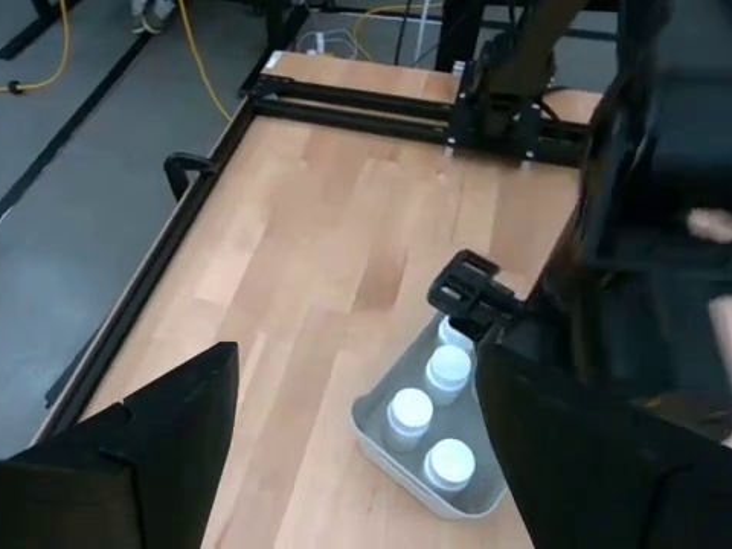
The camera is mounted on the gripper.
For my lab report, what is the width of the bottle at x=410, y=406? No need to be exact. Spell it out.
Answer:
thirty-six millimetres
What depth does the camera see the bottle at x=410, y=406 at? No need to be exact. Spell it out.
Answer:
four hundred forty-five millimetres
